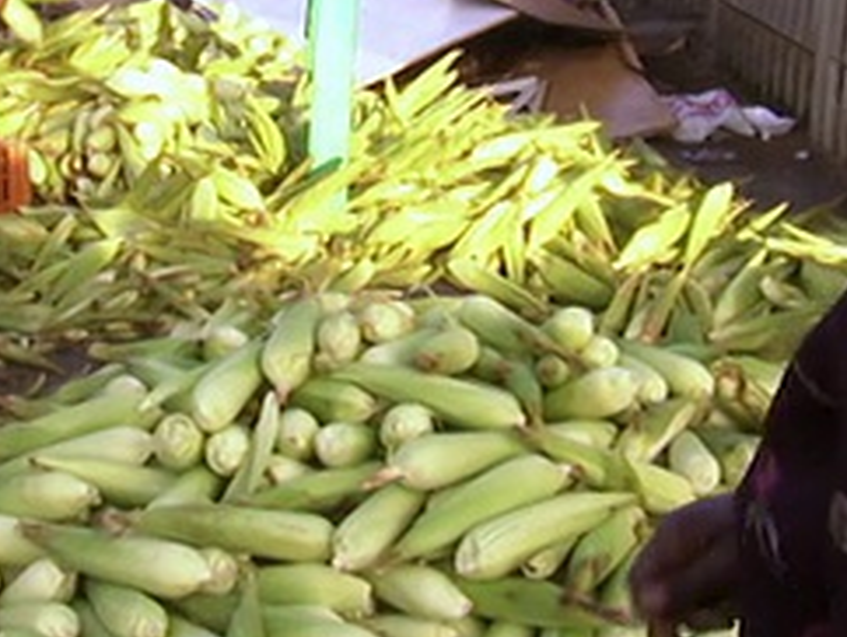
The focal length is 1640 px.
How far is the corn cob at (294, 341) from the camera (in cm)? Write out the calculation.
Edges: (300, 299), (284, 396)
Real size ≈ 18.5 cm
Apparent size = √((300 − 284)² + (396 − 299)²) = 98 px
Distance from the camera = focal length × real size ÷ apparent size = 1640 × 18.5 ÷ 98 = 309.6 cm
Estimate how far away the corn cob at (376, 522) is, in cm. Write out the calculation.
Edges: (409, 488), (334, 567)
Real size ≈ 17.5 cm
Apparent size = √((409 − 334)² + (567 − 488)²) = 109 px
Distance from the camera = focal length × real size ÷ apparent size = 1640 × 17.5 ÷ 109 = 263.3 cm
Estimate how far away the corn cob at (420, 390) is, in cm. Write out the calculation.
Edges: (337, 378), (524, 416)
Real size ≈ 34.4 cm
Apparent size = √((524 − 337)² + (416 − 378)²) = 191 px
Distance from the camera = focal length × real size ÷ apparent size = 1640 × 34.4 ÷ 191 = 295.4 cm
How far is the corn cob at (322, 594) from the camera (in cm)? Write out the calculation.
Edges: (255, 578), (374, 600)
Real size ≈ 18.6 cm
Apparent size = √((374 − 255)² + (600 − 578)²) = 121 px
Distance from the camera = focal length × real size ÷ apparent size = 1640 × 18.6 ÷ 121 = 252.1 cm
